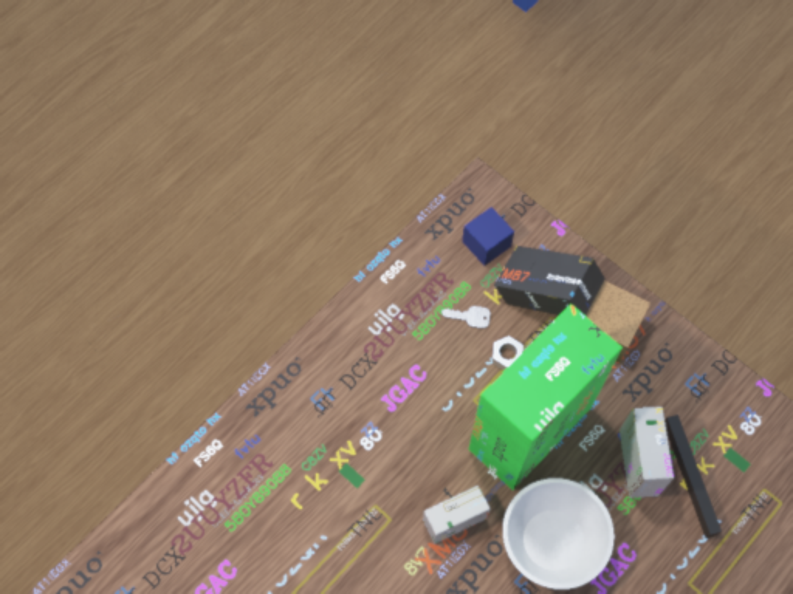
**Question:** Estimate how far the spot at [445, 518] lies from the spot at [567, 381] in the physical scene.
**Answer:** 7 inches

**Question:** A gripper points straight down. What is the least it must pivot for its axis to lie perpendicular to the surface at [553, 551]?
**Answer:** 0°

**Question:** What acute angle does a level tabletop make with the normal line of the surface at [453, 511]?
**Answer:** 90°

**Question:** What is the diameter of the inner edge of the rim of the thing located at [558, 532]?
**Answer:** 3 inches

